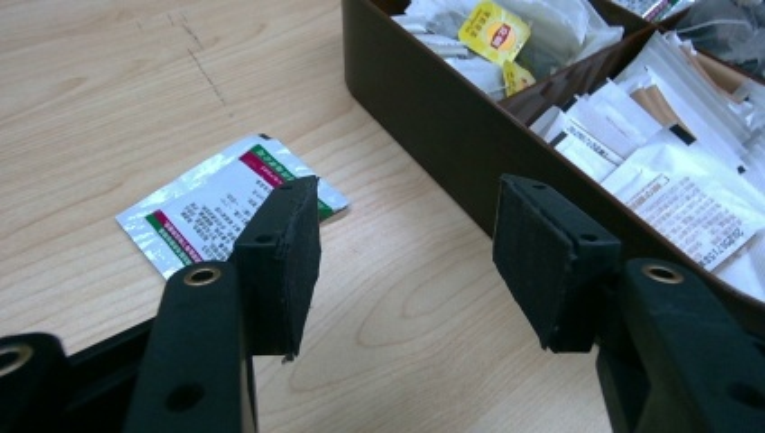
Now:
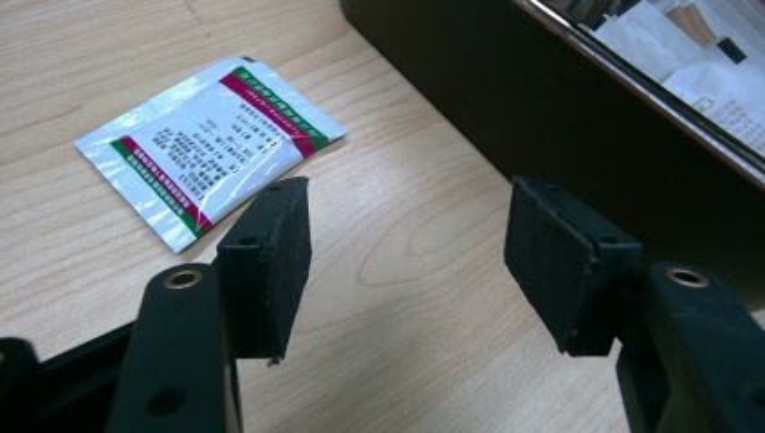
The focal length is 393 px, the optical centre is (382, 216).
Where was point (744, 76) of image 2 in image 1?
[695, 156]
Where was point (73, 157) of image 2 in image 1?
[113, 230]
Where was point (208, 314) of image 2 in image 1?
on the gripper
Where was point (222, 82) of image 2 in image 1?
[241, 159]
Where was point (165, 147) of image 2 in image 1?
[191, 220]
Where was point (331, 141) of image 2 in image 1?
[335, 211]
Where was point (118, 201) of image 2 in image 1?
[150, 269]
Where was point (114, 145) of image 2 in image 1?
[148, 219]
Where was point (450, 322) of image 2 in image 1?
[439, 381]
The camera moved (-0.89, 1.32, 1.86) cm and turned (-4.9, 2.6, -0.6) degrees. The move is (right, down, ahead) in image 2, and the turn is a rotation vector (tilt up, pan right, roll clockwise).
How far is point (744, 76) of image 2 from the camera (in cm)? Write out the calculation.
In image 1: (695, 156)
Lens distortion: small
Corrected for the turn = (695, 156) rotated by (4.9, -2.6, 0.6) degrees = (672, 127)
Parallax in x = 672 − 744 = -72 px
Pixels from centre = 672 − 382 = 290 px
Depth = (focal length × move right − pixels from centre × move ahead) / parallax = (393 × (-0.89) − 290 × 1.86) / (-72) = (-349.77 − 539.4) / (-72) = -889.17 / (-72) = 12.3 cm
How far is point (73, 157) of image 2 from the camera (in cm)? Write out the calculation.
In image 1: (113, 230)
Lens distortion: small
Corrected for the turn = (113, 230) rotated by (4.9, -2.6, 0.6) degrees = (86, 193)
Parallax in y = 193 − 157 = 36 px
Pixels from centre = 193 − 216 = -23 px
Depth = (focal length × move down − pixels from centre × move ahead) / parallax = (393 × 1.32 − (-23) × 1.86) / 36 = (518.76 − (-42.78)) / 36 = 561.54 / 36 = 15.6 cm
